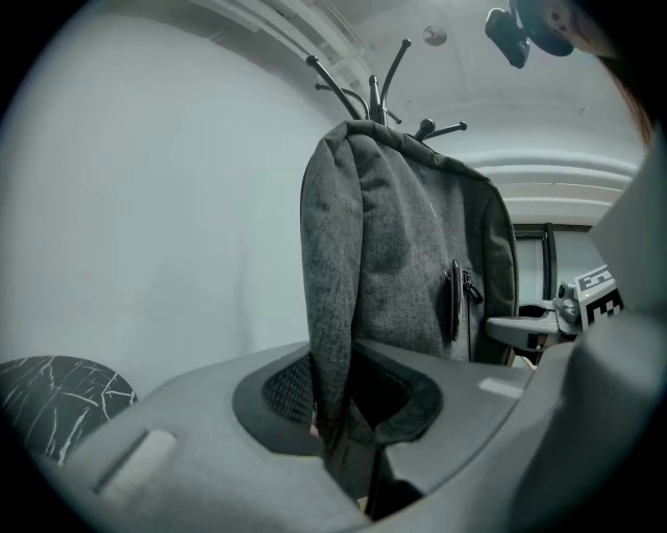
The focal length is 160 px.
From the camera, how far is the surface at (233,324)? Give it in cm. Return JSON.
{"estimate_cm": 57.4}

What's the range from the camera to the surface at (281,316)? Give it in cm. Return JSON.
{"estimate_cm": 72.7}

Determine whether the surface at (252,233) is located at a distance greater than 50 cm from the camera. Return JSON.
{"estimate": true}

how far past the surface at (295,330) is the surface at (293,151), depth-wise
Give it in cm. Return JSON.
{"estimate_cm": 12.1}

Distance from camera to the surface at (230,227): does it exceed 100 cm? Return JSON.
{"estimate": false}

